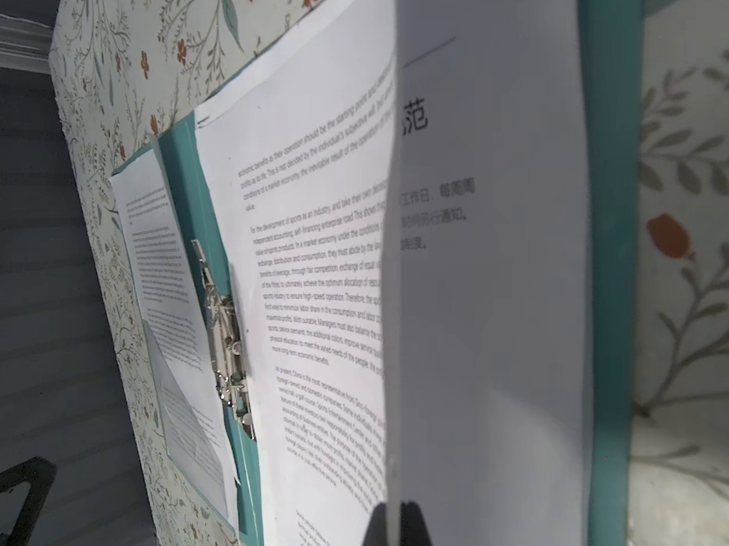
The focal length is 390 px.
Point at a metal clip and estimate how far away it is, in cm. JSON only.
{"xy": [228, 360], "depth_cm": 24.1}
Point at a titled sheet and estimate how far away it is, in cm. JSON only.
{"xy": [196, 439], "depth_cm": 36.8}
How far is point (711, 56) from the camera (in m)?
0.074
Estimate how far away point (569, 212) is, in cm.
9.5
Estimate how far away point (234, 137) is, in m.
0.207
